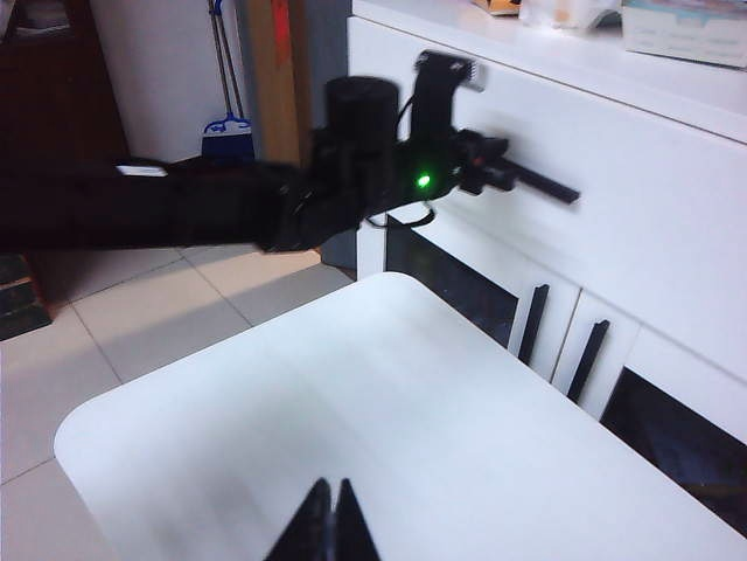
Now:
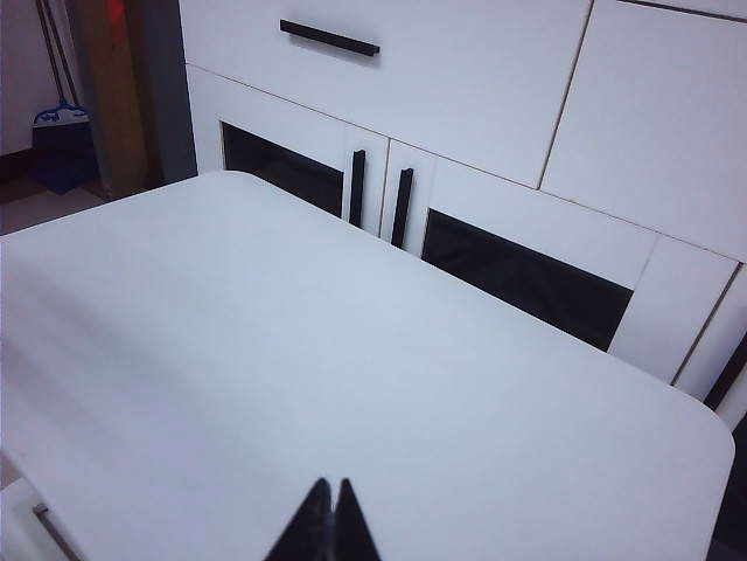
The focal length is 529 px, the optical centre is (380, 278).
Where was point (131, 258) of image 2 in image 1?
[299, 402]
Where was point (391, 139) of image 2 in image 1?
[583, 290]
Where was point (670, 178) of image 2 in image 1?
out of view
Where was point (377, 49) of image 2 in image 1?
[577, 196]
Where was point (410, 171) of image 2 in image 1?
[605, 324]
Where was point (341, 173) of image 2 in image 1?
[515, 298]
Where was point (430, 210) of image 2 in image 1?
[624, 369]
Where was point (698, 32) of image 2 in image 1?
out of view
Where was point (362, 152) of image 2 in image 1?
[545, 288]
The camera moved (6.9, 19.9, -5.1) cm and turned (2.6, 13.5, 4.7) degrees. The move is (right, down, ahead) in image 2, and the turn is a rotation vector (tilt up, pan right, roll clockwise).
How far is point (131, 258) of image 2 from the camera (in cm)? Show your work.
In image 1: (299, 402)
Lens distortion: small
Without the rotation = (299, 402) rotated by (-2.6, -13.5, -4.7) degrees = (175, 449)
Disparity in y = 449 − 258 = 191 px
Pixels from centre = 449 − 278 = 171 px
Depth = (focal length × move down − pixels from centre × move ahead) ÷ disparity = (529 × 19.9 − 171 × (-5.1)) ÷ 191 = (10527.1 − (-872.1)) ÷ 191 = 11399.2 ÷ 191 = 59.7 cm
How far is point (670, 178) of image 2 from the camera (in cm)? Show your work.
In image 1: out of view, so can't triangulate
Depth by eye ≈ 49.6 cm
